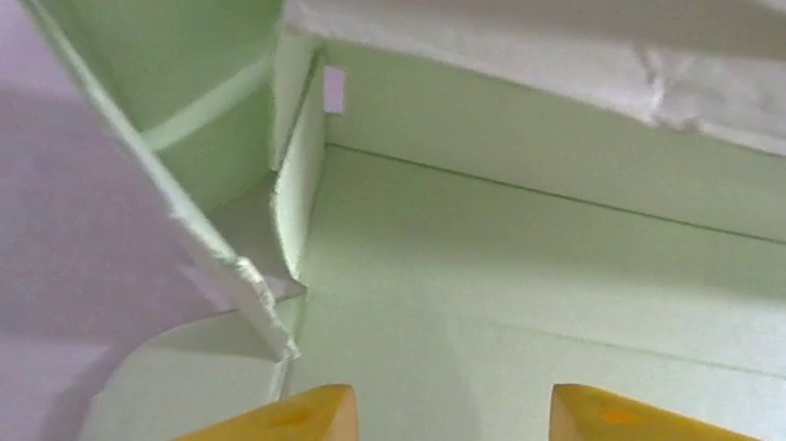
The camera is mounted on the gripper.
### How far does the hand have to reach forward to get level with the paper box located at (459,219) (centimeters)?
I'd say 7.3 centimetres.

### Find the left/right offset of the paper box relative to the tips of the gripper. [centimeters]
It's 0.2 centimetres right.

